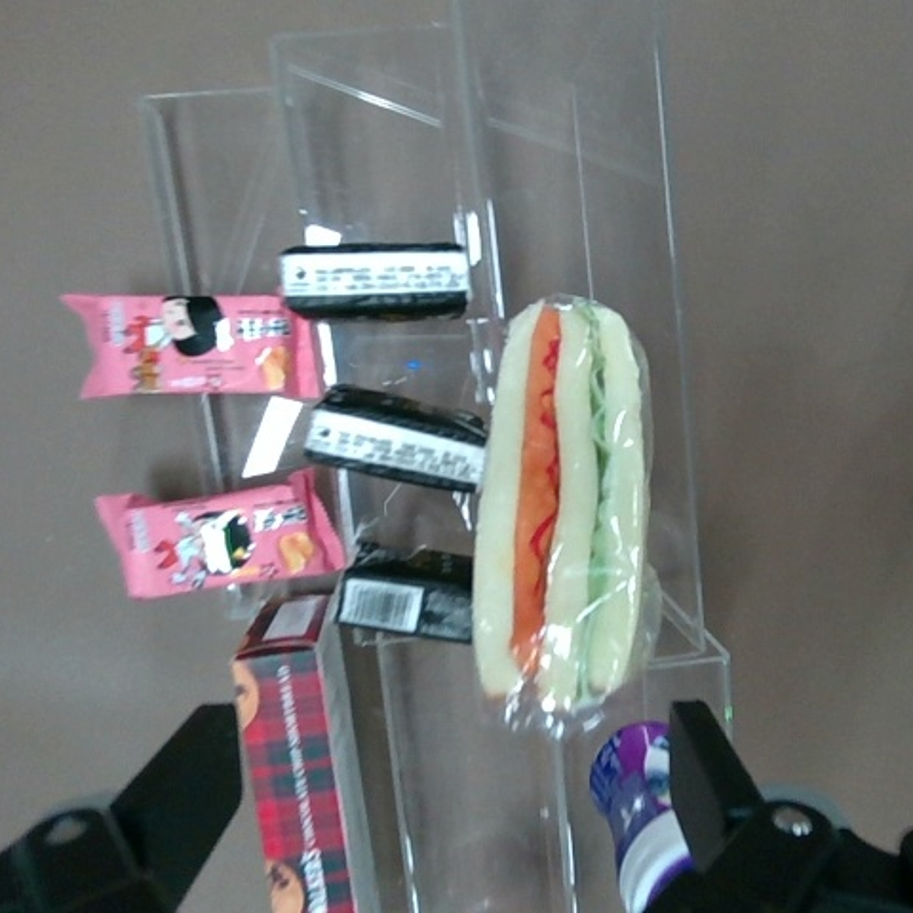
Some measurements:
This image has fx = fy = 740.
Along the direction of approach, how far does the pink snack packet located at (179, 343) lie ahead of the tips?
approx. 22 cm
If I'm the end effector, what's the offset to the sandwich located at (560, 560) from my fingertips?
3 cm right, then 1 cm up, then 7 cm forward
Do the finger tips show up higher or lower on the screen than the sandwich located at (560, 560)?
lower
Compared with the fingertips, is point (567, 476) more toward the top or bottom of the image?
top
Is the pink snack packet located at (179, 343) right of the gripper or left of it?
left
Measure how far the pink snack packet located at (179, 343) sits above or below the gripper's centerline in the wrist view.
8 cm up
